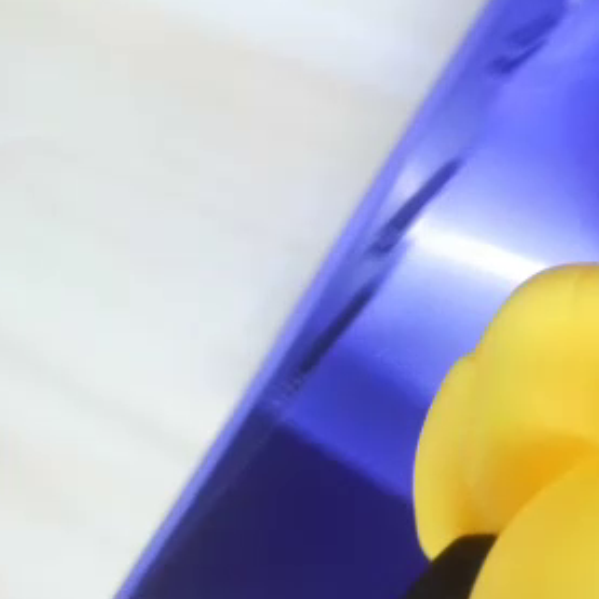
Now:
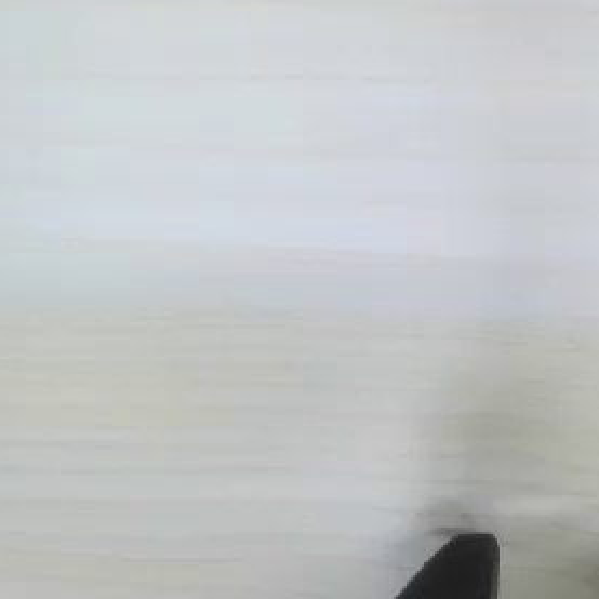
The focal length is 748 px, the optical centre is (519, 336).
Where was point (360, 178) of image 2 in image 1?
out of view
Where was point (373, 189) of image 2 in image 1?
out of view
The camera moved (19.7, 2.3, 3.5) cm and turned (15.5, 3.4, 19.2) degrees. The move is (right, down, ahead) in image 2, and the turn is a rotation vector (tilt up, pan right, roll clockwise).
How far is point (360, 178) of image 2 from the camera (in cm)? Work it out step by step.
Match in image 1: out of view, so can't triangulate
Depth: about 13.0 cm
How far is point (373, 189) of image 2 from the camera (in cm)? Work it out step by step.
Match in image 1: out of view, so can't triangulate
Depth: about 13.0 cm
